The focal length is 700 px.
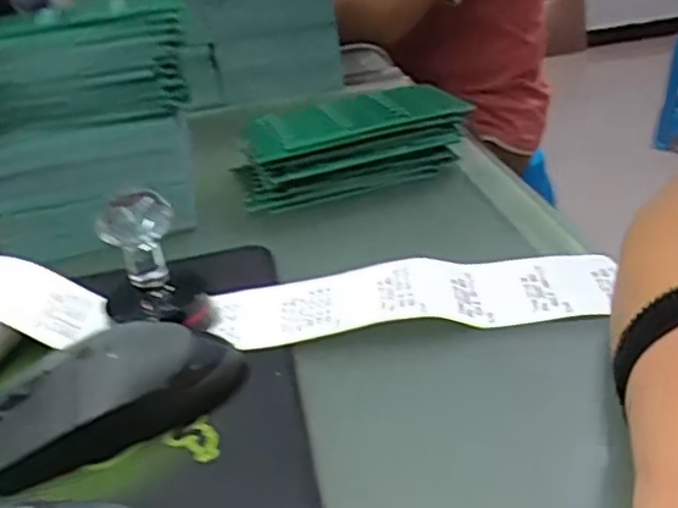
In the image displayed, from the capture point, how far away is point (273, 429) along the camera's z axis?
0.953 feet

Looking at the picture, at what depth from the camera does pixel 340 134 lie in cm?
49.1

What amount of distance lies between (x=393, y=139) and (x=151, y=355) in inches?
10.01

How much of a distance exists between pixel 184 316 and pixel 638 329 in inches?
8.05

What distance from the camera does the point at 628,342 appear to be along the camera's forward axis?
0.816 feet

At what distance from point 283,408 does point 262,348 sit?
48 mm

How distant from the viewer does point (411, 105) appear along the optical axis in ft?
1.669

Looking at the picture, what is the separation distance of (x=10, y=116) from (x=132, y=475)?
0.253 meters

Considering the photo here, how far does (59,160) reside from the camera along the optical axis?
0.440 metres

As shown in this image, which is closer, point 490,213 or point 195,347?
point 195,347

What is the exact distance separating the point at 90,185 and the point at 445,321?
253 mm

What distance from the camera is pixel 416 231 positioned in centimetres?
48.0

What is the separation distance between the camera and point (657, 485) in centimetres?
18.1

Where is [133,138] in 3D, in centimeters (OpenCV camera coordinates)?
(-13.0, -7.3, 44.3)

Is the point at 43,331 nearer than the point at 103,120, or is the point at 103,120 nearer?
the point at 43,331

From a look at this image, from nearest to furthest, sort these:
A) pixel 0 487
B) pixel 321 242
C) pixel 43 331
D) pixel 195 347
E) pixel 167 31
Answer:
pixel 0 487, pixel 195 347, pixel 43 331, pixel 167 31, pixel 321 242

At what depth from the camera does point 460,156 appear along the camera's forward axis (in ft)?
1.663

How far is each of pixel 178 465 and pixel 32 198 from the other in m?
0.246

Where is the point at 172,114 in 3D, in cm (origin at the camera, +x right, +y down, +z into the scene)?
(-10.4, -8.7, 43.8)

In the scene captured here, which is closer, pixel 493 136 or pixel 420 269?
pixel 420 269

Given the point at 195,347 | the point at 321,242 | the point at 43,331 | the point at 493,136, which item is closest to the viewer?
the point at 195,347

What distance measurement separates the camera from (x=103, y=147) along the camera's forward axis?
442 millimetres

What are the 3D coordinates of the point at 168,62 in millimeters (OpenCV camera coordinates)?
(-103, -116, 425)
